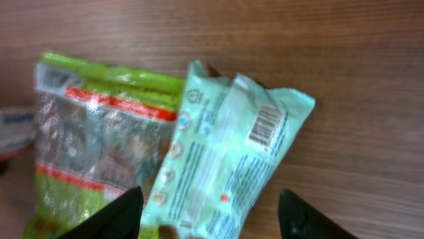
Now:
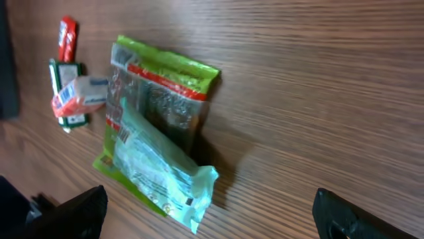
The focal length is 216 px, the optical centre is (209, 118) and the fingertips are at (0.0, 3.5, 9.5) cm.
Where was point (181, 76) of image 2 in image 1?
[147, 94]
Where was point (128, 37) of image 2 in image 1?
[57, 53]
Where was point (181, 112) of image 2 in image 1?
[152, 140]
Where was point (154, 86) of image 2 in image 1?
[108, 112]
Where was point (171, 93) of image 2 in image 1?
[135, 118]
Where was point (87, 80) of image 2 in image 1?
[0, 119]
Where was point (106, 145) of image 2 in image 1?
[41, 203]
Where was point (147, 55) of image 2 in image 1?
[92, 73]
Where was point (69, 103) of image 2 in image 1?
out of view
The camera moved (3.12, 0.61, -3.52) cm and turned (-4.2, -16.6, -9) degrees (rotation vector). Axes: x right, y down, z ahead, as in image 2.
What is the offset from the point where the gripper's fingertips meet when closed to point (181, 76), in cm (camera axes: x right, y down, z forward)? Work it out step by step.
Same point in image 1: (147, 94)
Lens distortion: small
With the camera's turn undone = (147, 94) rotated by (4.2, 16.6, 9) degrees = (216, 75)
Shift in x = 216 - 181 = 35 px
Pixels from centre = 216 - 209 = 7 px
Depth = (focal length × move right - pixels from centre × move ahead) / shift = (216 × 3.12 - 7 × (-3.52)) / 35 = (673.92 - (-24.64)) / 35 = 698.56 / 35 = 20.0 cm
Right of the camera = (x - centre x) × depth / focal length = (181 - 209) × 20.0 / 216 = -2.6 cm
Down from the camera = (y - centre y) × depth / focal length = (76 - 118) × 20.0 / 216 = -3.9 cm
Offset = (right, down, depth) - fingertips = (-2.6, -3.9, 20.0) - (0.0, 3.5, 9.5) = (-2.6, -7.4, 10.5) cm
Between the fingers? no
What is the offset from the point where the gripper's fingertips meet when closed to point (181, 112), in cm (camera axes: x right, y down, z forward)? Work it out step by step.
Same point in image 1: (152, 140)
Lens distortion: small
With the camera's turn undone = (152, 140) rotated by (4.2, 16.6, 9) degrees = (214, 120)
Shift in x = 214 - 181 = 33 px
Pixels from centre = 214 - 209 = 5 px
Depth = (focal length × move right - pixels from centre × move ahead) / shift = (216 × 3.12 - 5 × (-3.52)) / 33 = (673.92 - (-17.6)) / 33 = 691.52 / 33 = 21.0 cm
Right of the camera = (x - centre x) × depth / focal length = (181 - 209) × 21.0 / 216 = -2.7 cm
Down from the camera = (y - centre y) × depth / focal length = (112 - 118) × 21.0 / 216 = -0.6 cm
Offset = (right, down, depth) - fingertips = (-2.7, -0.6, 21.0) - (0.0, 3.5, 9.5) = (-2.7, -4.1, 11.5) cm
Between the fingers? no
